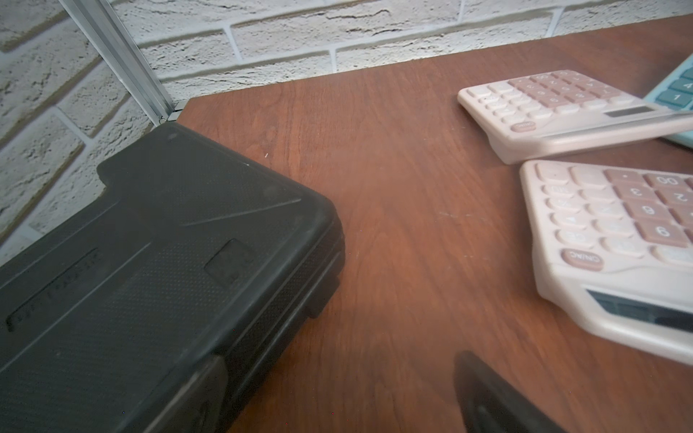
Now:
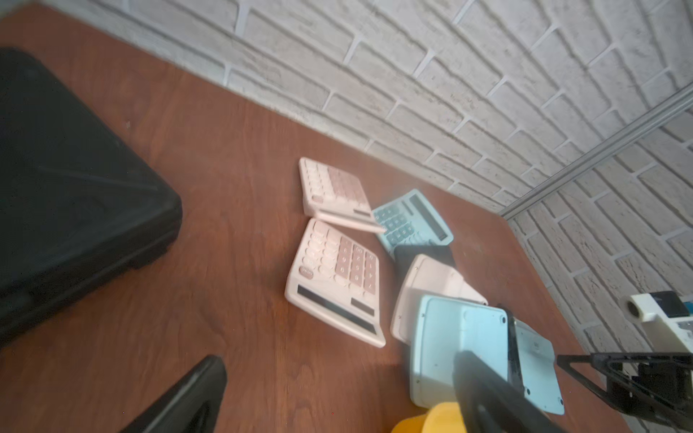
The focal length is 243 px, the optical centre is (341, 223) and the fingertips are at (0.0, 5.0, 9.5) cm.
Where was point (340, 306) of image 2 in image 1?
out of view
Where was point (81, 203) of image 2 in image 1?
[226, 251]
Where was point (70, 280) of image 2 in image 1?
[250, 352]
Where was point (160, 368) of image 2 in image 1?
out of view
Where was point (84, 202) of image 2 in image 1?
[229, 249]
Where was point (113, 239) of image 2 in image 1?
[271, 291]
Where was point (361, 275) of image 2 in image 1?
out of view
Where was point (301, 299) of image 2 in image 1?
[616, 323]
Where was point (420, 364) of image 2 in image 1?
out of view
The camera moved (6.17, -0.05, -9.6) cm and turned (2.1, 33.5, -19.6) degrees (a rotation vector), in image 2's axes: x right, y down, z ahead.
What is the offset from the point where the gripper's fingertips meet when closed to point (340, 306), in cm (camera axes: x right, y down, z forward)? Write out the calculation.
Same point in image 1: out of view, so can't triangulate
Depth ≈ 26.9 cm
Right of the camera ≈ -0.1 cm
Down from the camera ≈ 8.6 cm
Offset = (right, down, depth) - fingertips = (-0.1, 8.6, 26.9) - (0.0, 5.0, 9.5) = (-0.1, 3.6, 17.4) cm
Between the fingers? no
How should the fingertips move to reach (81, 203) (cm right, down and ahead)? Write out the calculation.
Same point in image 1: (226, 251)
Lens distortion: small
Corrected for the turn = (226, 251) rotated by (-2.1, -33.5, 19.6) degrees = (-67, 177)
Disparity in x = -67 - 81 = -148 px
Pixels from centre = -67 - 341 = -408 px
Depth = (focal length × move right - pixels from centre × move ahead) / disparity = (243 × 6.17 - (-408) × (-9.6)) / (-148) = (1499.31 - 3916.8) / (-148) = -2417.49 / (-148) = 16.3 cm
Right of the camera = (x - centre x) × depth / focal length = (81 - 341) × 16.3 / 243 = -17.4 cm
Down from the camera = (y - centre y) × depth / focal length = (203 - 223) × 16.3 / 243 = -1.3 cm
Offset = (right, down, depth) - fingertips = (-17.4, -1.3, 16.3) - (0.0, 5.0, 9.5) = (-17.4, -6.3, 6.8) cm
Between the fingers? no
